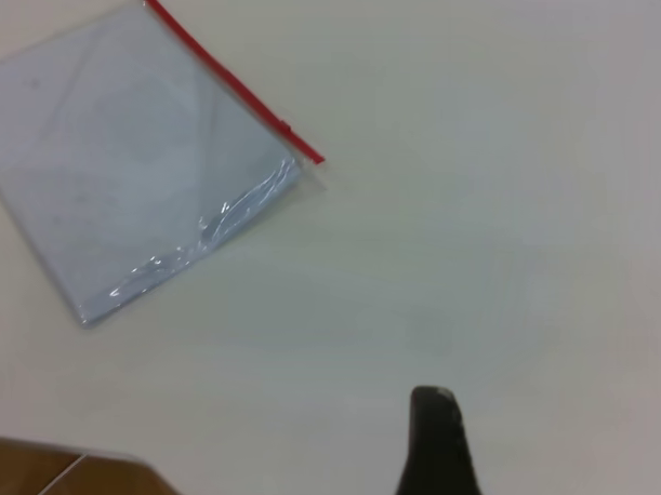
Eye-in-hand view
Tell me if the spot at column 468, row 445 is nearer to the camera than 0.9 m.
A) Yes
B) No
A
quick q: the spot at column 217, row 297 farther from cam than the spot at column 308, row 119?
A) Yes
B) No
B
What's the range from the camera to the spot at column 15, row 214?
A) 0.559 m
B) 0.289 m
A
At what distance from the camera does the spot at column 53, row 219 appear?
A) 0.555 m
B) 0.388 m
A
Please tell me the depth of the spot at column 146, row 139 as seen from the camera.
A) 0.598 m
B) 1.029 m
A
How far does the spot at column 656, row 218 lie from the point of view of this shot?
A) 0.552 m
B) 4.058 m
C) 1.073 m
D) 2.086 m
A
How far are the spot at column 468, row 445 and the spot at column 308, row 119 from each other?
A) 0.184 m
B) 0.319 m
B
